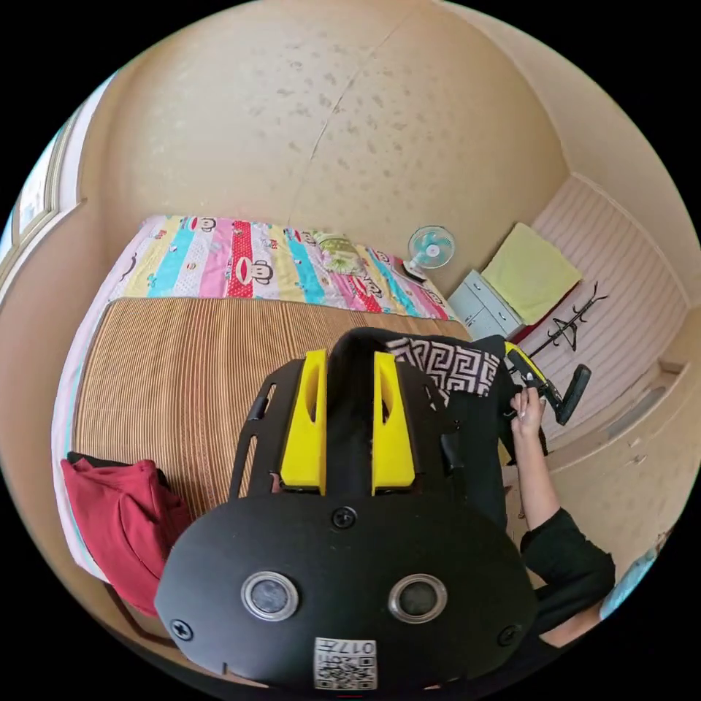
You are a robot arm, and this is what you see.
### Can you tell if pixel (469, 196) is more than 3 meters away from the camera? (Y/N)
N.

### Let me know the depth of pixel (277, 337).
0.69 meters.

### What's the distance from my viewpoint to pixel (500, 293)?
2.05 meters.

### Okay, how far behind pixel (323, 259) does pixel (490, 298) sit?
0.87 meters.

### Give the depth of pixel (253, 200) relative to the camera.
1.03 meters.

